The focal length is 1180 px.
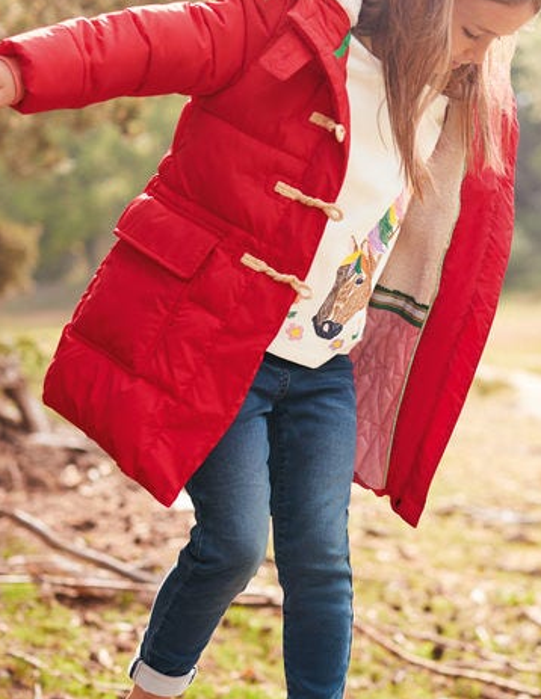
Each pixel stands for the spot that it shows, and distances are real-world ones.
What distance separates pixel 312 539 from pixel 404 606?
2410 mm

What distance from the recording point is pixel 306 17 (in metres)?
2.14

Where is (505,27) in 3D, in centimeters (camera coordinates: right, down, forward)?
(45, -61, 224)

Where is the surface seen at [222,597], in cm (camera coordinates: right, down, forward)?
(-9, 48, 229)

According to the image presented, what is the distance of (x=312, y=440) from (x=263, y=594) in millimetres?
2013

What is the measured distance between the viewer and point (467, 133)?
2.46 metres

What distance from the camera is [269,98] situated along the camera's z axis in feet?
7.18

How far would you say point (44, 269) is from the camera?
113ft

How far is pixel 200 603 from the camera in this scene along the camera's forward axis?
228 centimetres

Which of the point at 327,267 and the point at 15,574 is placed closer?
the point at 327,267

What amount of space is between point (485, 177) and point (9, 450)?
147 inches

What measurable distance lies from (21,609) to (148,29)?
7.45 feet

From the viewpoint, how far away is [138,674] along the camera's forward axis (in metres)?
2.36

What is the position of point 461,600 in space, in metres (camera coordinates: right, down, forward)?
(0.77, 1.01, 4.74)

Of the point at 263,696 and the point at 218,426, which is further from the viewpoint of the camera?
the point at 263,696

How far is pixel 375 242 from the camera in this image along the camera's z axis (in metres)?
2.44

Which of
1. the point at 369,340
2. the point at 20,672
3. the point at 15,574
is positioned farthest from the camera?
the point at 15,574

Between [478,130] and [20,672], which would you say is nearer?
[478,130]

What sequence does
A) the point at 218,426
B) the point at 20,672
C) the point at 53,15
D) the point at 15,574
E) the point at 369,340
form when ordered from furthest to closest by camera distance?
the point at 53,15 → the point at 15,574 → the point at 20,672 → the point at 369,340 → the point at 218,426

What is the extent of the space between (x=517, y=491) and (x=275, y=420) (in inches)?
195

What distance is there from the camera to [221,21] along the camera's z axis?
2143 millimetres

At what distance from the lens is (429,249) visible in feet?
8.32

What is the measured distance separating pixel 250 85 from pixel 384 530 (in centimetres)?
380
